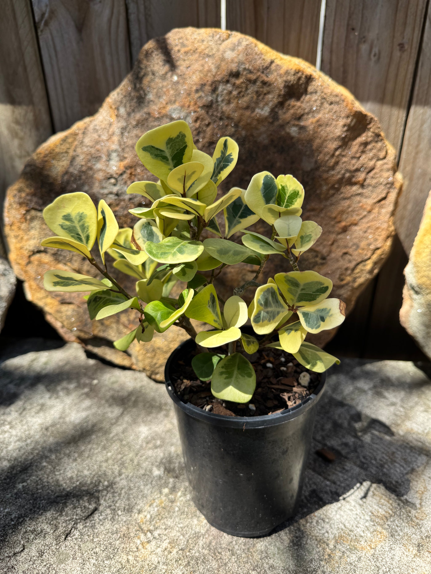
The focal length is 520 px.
**Question:** Measure the width of the large sandstone rock at (266, 140) from the image.
a: 40 mm
b: 183 mm
c: 85 mm
d: 394 mm
**Answer:** d

**Question:** Measure the width of the black plastic nursery pot from the image.
a: 159 mm
b: 323 mm
c: 227 mm
d: 112 mm
**Answer:** a

**Question:** Measure the width of the pot rim from the image.
a: 220 mm
b: 120 mm
**Answer:** b

**Question:** What is the length of the green leaf at (71, 282) at its widest or tallest, whichever is longer?
a: 17 mm
b: 31 mm
c: 54 mm
**Answer:** c

